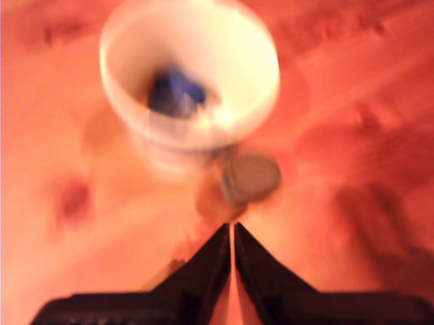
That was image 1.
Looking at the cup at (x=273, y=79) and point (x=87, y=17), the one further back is point (x=87, y=17).
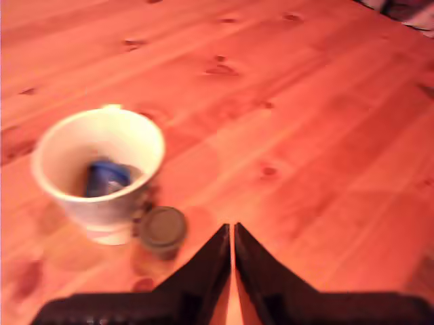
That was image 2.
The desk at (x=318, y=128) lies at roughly 36.1 centimetres from the camera.
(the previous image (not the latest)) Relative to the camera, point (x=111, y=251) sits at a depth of 18.5 centimetres.
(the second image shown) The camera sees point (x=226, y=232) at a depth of 11.9 centimetres.
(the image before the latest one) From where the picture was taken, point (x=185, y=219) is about 19.8 centimetres away.
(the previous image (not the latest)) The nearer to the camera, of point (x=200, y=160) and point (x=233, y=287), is point (x=200, y=160).
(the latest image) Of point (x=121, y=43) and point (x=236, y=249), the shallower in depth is point (x=236, y=249).
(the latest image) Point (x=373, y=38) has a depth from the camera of 50.4 centimetres.
